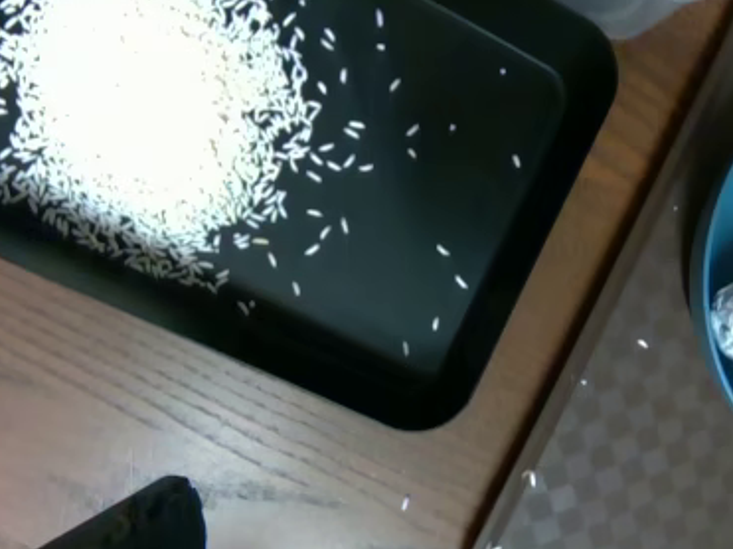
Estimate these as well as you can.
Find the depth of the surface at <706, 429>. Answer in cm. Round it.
Roughly 30 cm.

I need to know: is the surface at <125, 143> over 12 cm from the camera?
Yes

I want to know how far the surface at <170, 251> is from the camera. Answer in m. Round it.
Somewhere near 0.30 m.

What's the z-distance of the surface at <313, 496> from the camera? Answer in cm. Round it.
Somewhere near 31 cm.

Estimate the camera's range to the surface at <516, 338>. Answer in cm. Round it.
30 cm.

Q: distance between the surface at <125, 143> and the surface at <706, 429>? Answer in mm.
Straight line: 304 mm.

